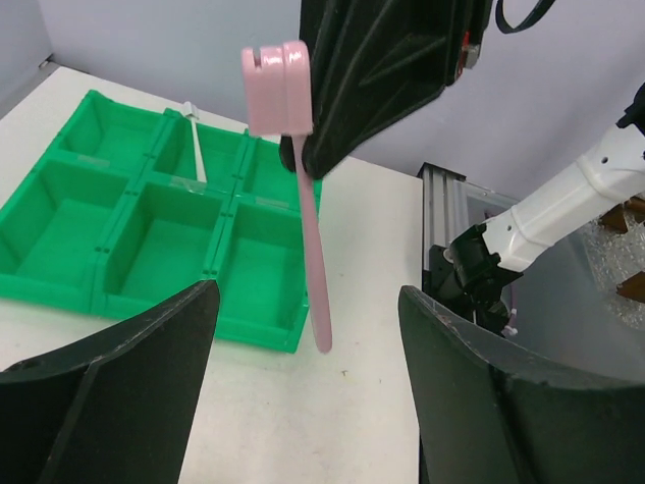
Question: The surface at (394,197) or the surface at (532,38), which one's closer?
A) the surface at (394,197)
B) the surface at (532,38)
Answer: B

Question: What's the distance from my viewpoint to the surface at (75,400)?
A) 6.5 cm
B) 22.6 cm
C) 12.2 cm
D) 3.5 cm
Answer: A

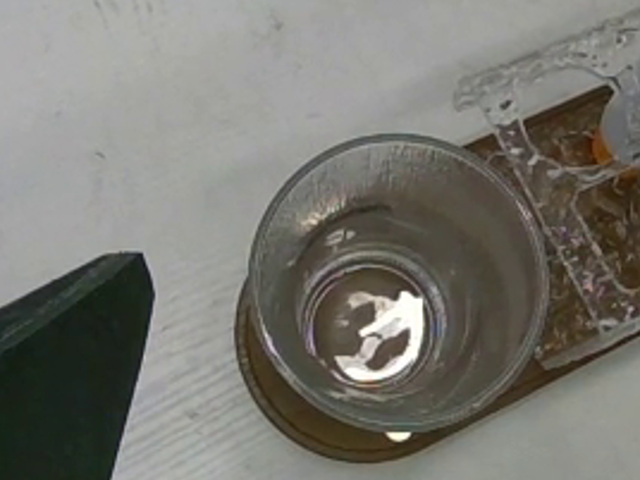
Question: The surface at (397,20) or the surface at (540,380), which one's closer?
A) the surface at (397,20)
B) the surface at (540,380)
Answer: B

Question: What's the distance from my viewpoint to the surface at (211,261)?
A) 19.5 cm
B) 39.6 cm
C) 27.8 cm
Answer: B

